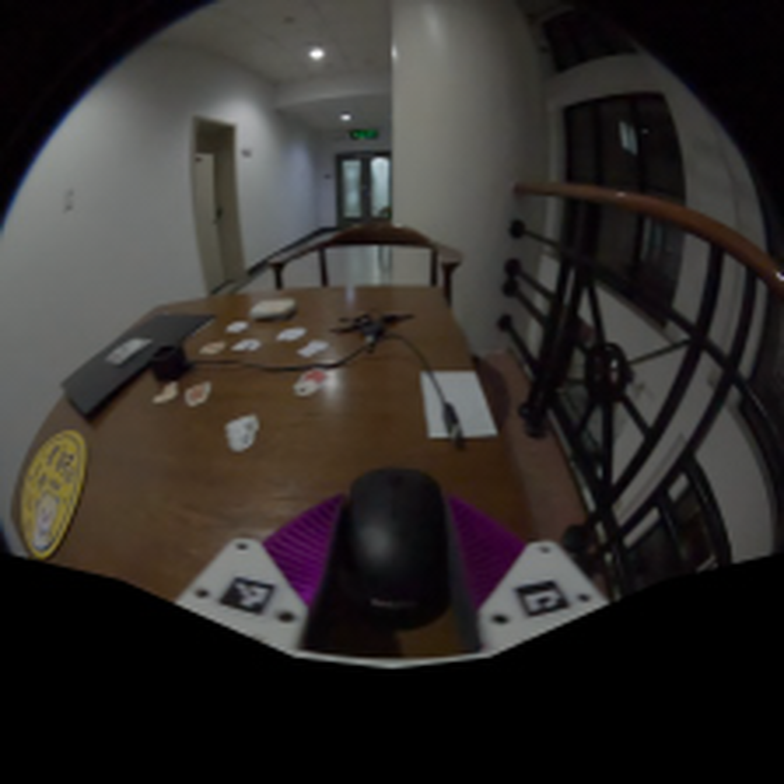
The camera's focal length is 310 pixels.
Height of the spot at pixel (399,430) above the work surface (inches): 0.0
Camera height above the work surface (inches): 7.4
